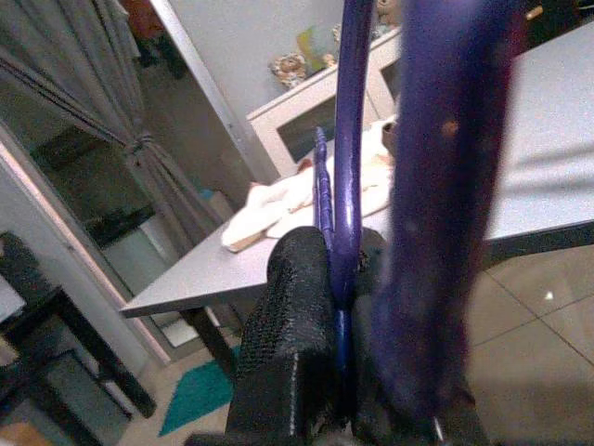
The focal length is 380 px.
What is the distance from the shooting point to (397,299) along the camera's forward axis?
0.200ft

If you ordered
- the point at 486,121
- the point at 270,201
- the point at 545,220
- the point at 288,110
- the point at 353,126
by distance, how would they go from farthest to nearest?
1. the point at 288,110
2. the point at 270,201
3. the point at 545,220
4. the point at 353,126
5. the point at 486,121

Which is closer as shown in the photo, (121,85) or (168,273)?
(168,273)

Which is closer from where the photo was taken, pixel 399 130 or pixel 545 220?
pixel 399 130

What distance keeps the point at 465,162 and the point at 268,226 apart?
0.486m

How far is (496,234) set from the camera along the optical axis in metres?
0.258

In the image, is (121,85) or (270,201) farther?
(121,85)

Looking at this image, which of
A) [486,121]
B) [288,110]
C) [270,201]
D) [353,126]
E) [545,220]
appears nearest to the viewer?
[486,121]

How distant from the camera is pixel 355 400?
0.068 metres

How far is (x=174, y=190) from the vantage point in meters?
1.494

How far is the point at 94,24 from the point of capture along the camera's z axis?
1306 millimetres

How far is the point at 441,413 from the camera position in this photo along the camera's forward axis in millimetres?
63

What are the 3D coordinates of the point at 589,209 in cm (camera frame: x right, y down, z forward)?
(18.2, -0.9, 23.0)

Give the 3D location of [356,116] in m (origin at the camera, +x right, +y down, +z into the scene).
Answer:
(0.012, -0.022, 0.076)

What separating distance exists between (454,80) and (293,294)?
0.041 metres

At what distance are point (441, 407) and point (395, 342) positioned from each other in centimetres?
1.3

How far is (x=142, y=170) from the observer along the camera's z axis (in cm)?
145.9

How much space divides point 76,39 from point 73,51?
48 millimetres

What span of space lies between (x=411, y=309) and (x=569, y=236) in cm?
21.9

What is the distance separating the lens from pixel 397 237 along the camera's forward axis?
2.29 inches

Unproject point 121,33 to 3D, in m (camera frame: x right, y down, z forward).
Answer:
(-0.625, -0.684, 1.352)

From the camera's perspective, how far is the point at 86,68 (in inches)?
52.45

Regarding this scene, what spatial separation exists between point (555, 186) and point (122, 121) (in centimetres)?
144.9
